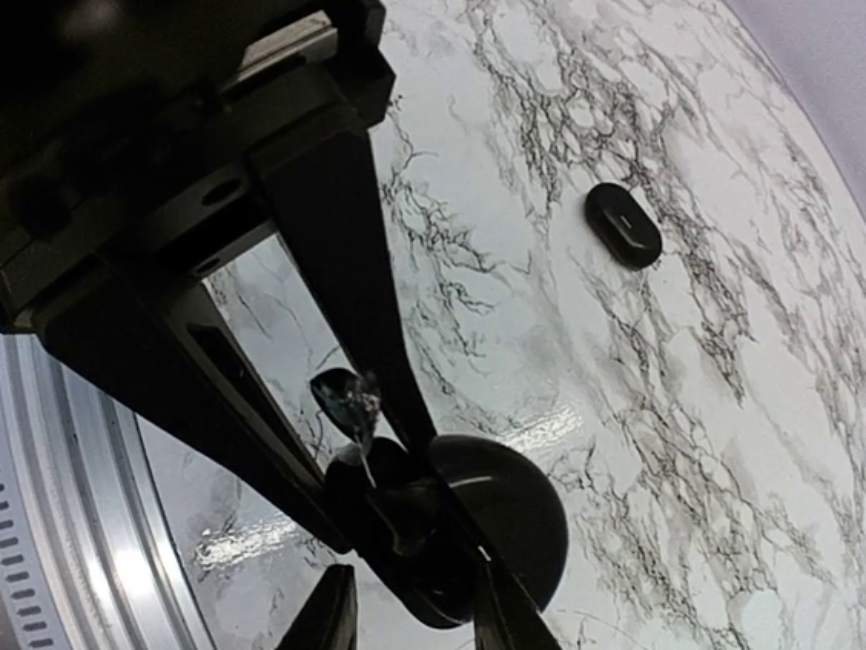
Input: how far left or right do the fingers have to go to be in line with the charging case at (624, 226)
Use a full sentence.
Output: Centering the tool tip on the charging case at (624, 226) calls for a sideways translation of 14.4 centimetres right.
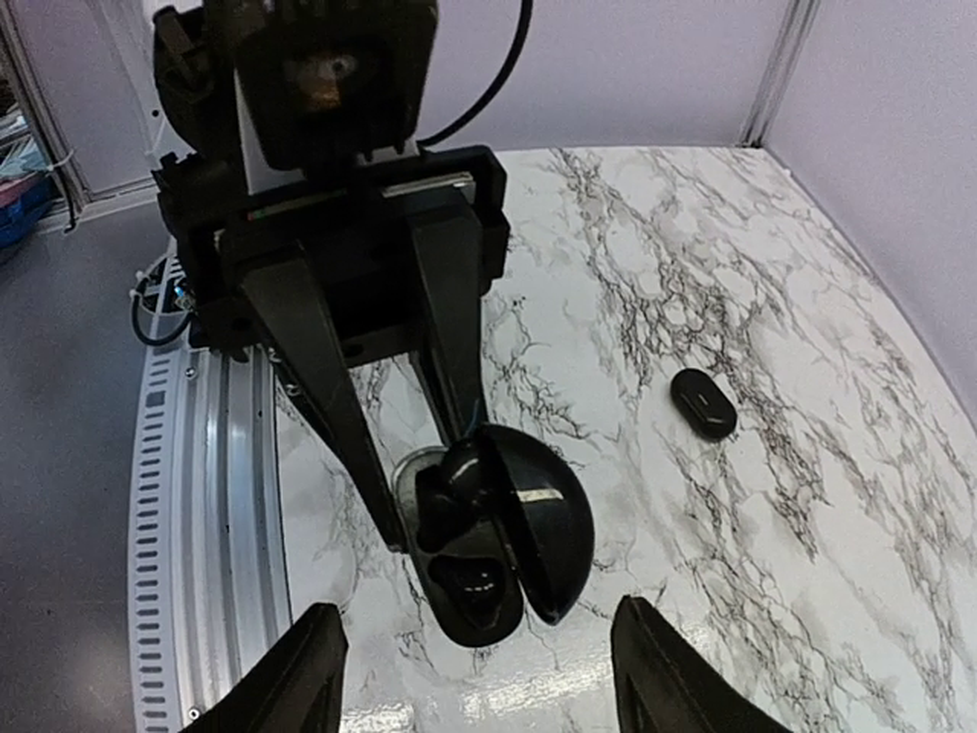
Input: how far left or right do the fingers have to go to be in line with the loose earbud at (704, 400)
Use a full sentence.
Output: Centering the tool tip on the loose earbud at (704, 400) calls for a sideways translation of 18.3 centimetres right.
